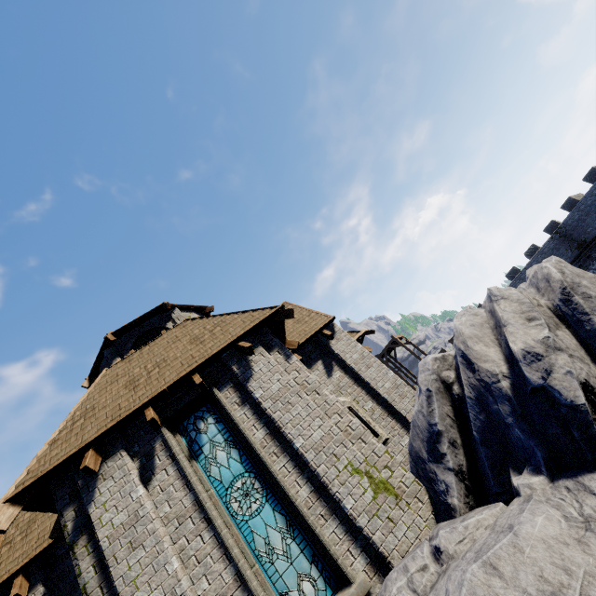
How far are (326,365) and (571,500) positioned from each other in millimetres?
7482

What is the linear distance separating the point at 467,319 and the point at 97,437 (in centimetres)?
870

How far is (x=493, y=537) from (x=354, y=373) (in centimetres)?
691

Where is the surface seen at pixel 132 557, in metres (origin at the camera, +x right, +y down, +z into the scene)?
(-3.03, 4.76, 5.46)

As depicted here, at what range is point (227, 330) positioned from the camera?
8641mm

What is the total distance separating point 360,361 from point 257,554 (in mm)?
6632

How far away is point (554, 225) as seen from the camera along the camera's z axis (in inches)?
1211

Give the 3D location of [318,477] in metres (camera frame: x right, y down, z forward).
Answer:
(0.42, 3.74, 6.22)

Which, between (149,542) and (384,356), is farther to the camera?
(384,356)

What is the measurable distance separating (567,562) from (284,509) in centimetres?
456

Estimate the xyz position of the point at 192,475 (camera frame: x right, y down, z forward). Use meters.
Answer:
(-2.26, 3.79, 6.37)

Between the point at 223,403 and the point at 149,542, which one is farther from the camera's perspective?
the point at 223,403

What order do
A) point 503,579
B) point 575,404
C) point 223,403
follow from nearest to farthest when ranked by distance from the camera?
1. point 503,579
2. point 575,404
3. point 223,403

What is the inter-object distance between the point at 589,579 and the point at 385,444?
6.40 m

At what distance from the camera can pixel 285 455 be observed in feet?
21.8

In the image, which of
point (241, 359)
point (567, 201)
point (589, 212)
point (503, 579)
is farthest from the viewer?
point (567, 201)

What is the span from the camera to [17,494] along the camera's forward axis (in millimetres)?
5852

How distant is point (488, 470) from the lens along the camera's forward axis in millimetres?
5711

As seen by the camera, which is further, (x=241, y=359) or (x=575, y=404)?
(x=241, y=359)

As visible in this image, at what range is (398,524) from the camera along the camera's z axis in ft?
18.6

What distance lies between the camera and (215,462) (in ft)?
22.1

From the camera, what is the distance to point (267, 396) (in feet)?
23.8

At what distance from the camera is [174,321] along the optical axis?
13508 millimetres
